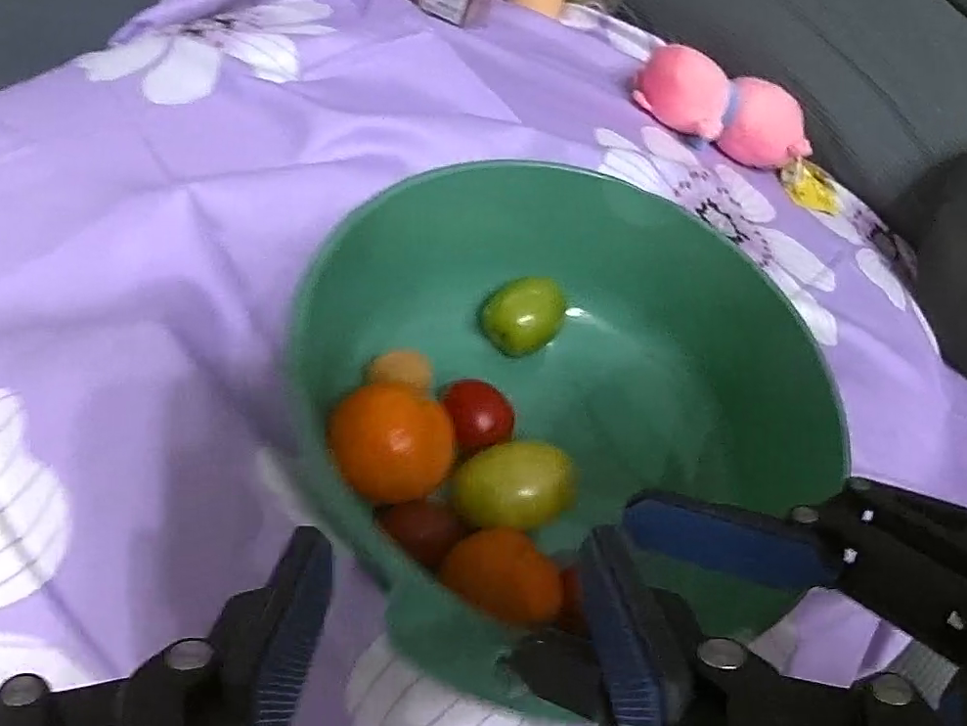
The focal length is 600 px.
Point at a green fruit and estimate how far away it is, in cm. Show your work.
Location: (517, 482)
Edge pixels: (453, 481), (575, 489)
Apparent size = sqrt((575 - 453)^2 + (489 - 481)^2) = 122 px
True size ≈ 4.5 cm
Distance = focal length * true size / apparent size = 600 * 4.5 / 122 = 22.1 cm
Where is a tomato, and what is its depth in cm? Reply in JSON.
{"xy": [479, 412], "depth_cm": 23.0}
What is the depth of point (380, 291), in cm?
23.7
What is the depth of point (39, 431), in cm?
17.9
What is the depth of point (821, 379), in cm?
21.0
